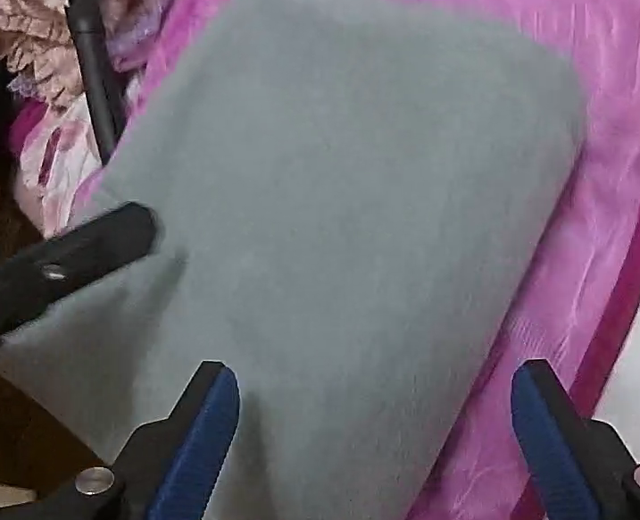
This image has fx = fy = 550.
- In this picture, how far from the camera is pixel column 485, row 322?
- ~13.4 cm
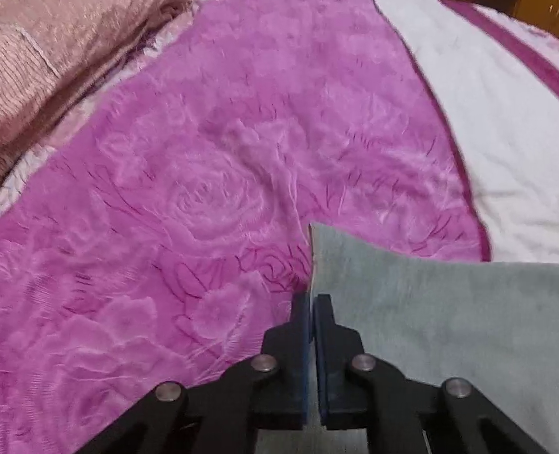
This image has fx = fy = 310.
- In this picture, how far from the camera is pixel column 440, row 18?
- ~54.7 cm
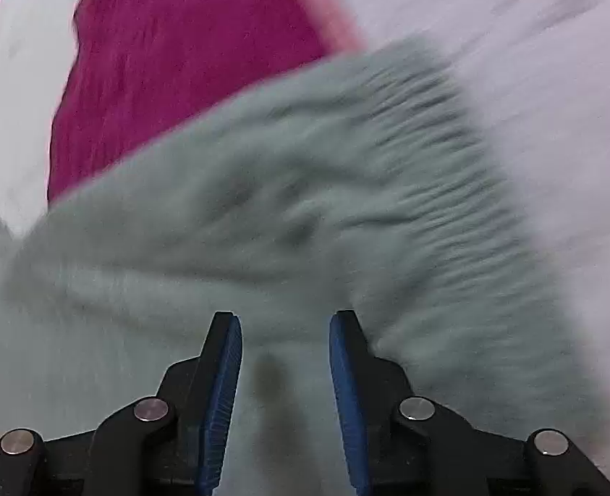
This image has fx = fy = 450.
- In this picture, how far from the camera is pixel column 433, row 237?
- ~11.2 cm
